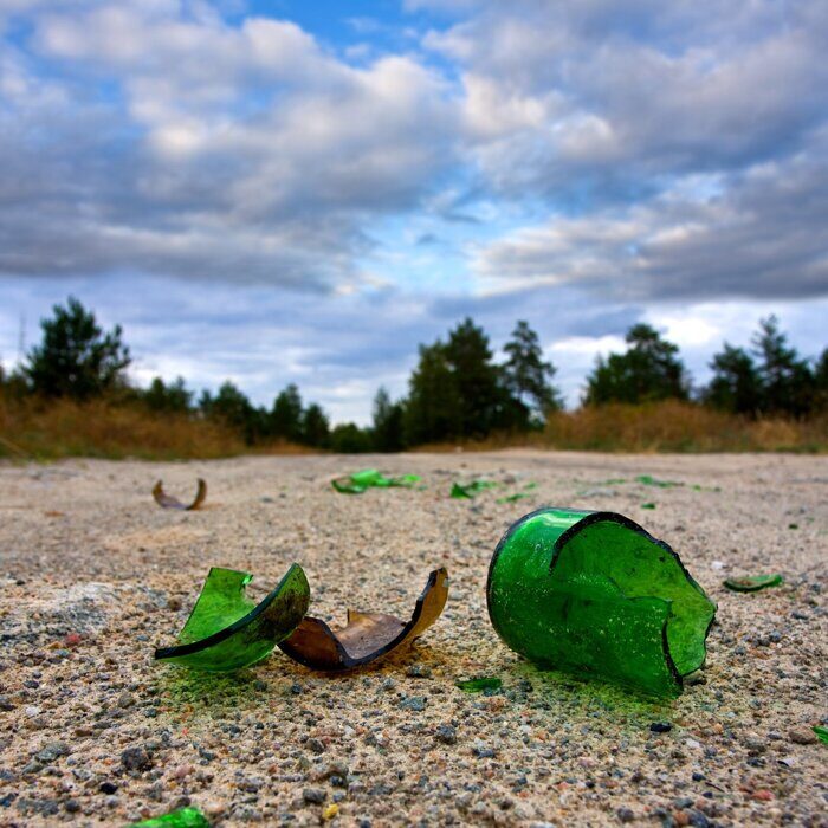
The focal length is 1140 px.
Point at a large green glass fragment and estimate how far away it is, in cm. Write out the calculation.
Pixel: (597, 601)
Edges: (496, 554), (704, 648)
Apparent span = sqrt((704 - 496)**2 + (648 - 554)**2) = 228 px
Real span ~ 7.7 cm
Distance = focal length * real span / apparent span = 1140 * 7.7 / 228 = 38.5 cm
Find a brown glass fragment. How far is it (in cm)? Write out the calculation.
Pixel: (364, 632)
Edges: (291, 658), (447, 597)
Apparent span = sqrt((447 - 291)**2 + (658 - 597)**2) = 168 px
Real span ~ 5.9 cm
Distance = focal length * real span / apparent span = 1140 * 5.9 / 168 = 40.0 cm
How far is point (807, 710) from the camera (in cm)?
37.2
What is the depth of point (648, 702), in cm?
37.4
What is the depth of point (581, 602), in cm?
37.6
